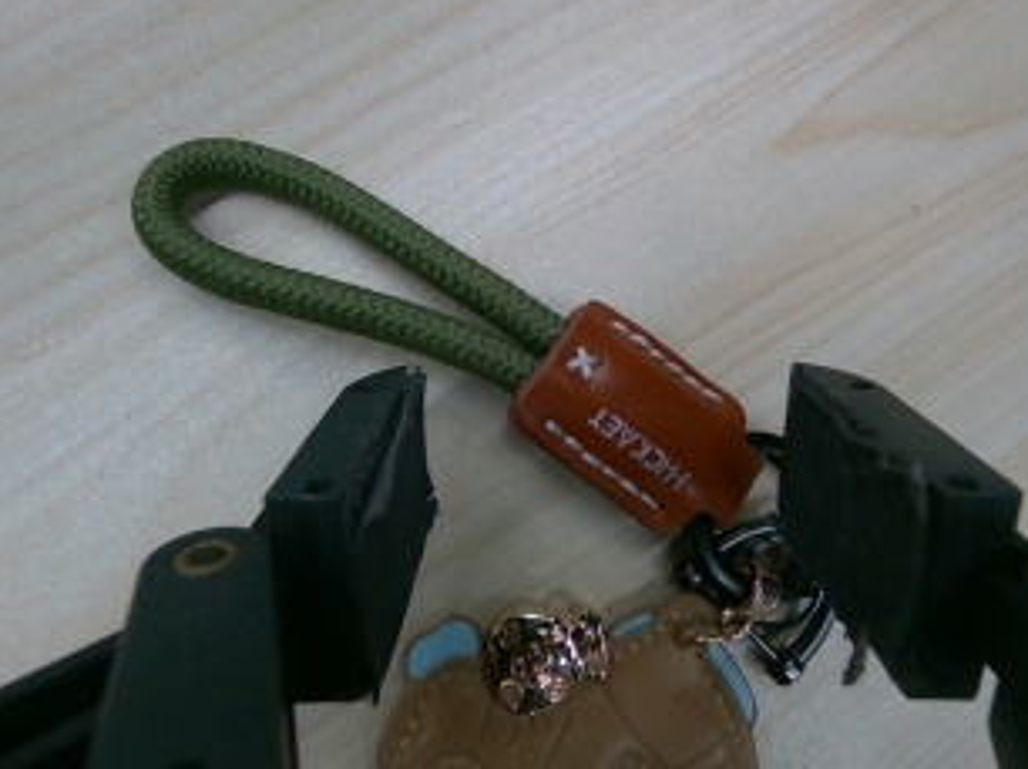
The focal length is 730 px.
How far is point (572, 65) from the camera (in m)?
0.127
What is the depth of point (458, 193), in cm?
12.2
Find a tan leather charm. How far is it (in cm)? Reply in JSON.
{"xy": [619, 408], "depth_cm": 10.8}
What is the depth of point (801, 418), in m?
0.091
